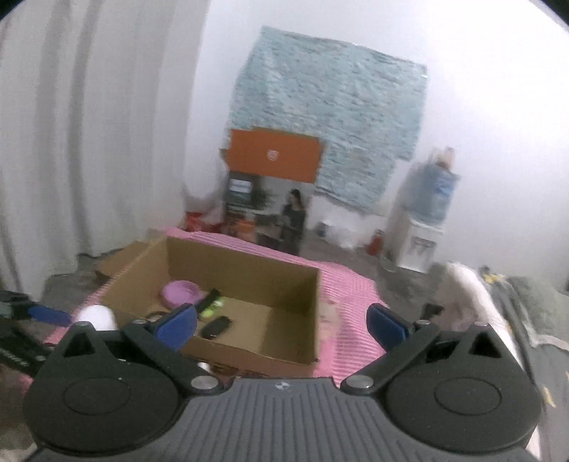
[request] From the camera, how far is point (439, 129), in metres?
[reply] 1.460 metres
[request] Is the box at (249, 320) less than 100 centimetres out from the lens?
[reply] Yes
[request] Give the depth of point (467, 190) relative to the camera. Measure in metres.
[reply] 1.543 metres
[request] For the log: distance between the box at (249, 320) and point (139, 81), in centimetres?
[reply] 138.5 centimetres
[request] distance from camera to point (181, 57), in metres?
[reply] 1.143 metres
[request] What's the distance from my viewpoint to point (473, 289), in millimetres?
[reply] 556 millimetres
